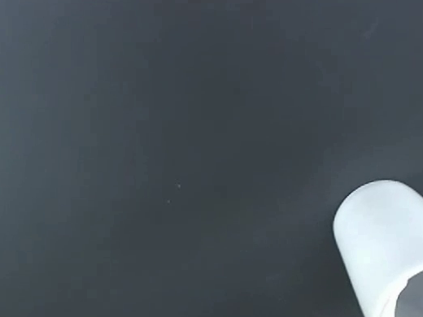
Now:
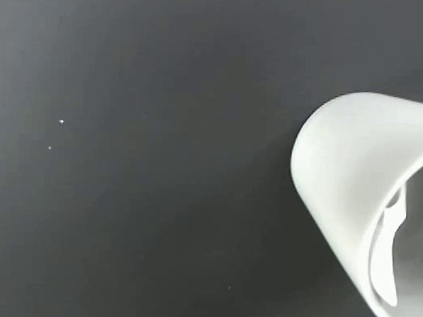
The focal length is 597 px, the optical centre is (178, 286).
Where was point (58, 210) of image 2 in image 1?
[168, 238]
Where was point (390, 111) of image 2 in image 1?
[405, 214]
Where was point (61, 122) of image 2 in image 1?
[179, 181]
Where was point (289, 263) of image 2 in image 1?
[323, 285]
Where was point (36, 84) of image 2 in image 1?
[166, 156]
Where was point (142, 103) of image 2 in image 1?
[237, 174]
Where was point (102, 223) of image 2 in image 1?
[196, 248]
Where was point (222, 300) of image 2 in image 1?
[272, 305]
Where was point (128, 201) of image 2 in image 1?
[217, 236]
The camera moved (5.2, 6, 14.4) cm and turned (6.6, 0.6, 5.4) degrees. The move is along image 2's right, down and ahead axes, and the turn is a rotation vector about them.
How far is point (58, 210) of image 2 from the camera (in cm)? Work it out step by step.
In image 1: (168, 238)
Lens distortion: small
Without the rotation = (168, 238) rotated by (-6.6, -0.6, -5.4) degrees = (161, 308)
Shift in x = 161 - 58 = 103 px
Pixels from centre = 161 - 178 = -17 px
Depth = (focal length * move right - pixels from centre * move ahead) / shift = (597 * 5.2 - (-17) * 14.4) / 103 = (3104.4 - (-244.8)) / 103 = 3349.2 / 103 = 32.5 cm
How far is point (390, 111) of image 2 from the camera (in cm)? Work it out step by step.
In image 1: (405, 214)
Lens distortion: small
Without the rotation = (405, 214) rotated by (-6.6, -0.6, -5.4) degrees = (391, 263)
Shift in y = 263 - 111 = 152 px
Pixels from centre = 263 - 286 = -23 px
Depth = (focal length * move down - pixels from centre * move ahead) / shift = (597 * 6 - (-23) * 14.4) / 152 = (3582 - (-331.2)) / 152 = 3913.2 / 152 = 25.7 cm
